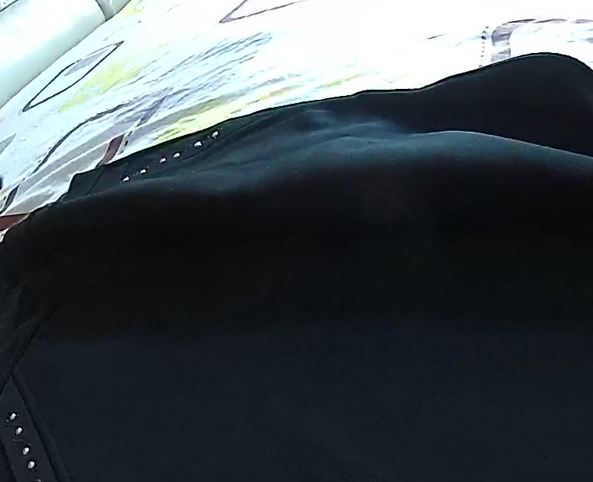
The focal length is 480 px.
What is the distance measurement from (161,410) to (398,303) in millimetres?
119

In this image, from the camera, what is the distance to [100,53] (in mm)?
1058

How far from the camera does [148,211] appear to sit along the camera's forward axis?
0.284 meters

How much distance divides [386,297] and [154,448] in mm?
124

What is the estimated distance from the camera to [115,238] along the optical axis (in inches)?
11.77

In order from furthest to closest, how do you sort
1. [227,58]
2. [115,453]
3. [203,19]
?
1. [203,19]
2. [227,58]
3. [115,453]

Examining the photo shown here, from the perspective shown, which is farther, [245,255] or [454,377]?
[245,255]

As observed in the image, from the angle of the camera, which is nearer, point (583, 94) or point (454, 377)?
point (454, 377)

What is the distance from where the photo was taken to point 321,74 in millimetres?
435

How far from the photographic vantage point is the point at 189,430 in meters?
0.194

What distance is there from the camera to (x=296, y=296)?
22.7 cm

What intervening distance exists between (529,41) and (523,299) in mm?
315

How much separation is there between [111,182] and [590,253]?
1.214 ft

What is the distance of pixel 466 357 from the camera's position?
17.6 centimetres

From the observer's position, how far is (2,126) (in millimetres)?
978

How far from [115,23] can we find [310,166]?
144.6 centimetres

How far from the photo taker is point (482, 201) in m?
0.212

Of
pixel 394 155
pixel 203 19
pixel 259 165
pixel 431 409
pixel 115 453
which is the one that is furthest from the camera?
pixel 203 19

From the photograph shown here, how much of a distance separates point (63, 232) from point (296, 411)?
0.229 metres

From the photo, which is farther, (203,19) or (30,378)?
(203,19)

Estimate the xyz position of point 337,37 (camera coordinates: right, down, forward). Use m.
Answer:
(0.036, -0.231, 0.508)

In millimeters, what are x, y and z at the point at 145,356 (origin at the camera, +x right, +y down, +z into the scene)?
(-79, 55, 234)

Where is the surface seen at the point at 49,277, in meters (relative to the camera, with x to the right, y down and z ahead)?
(-0.180, 0.016, 0.318)
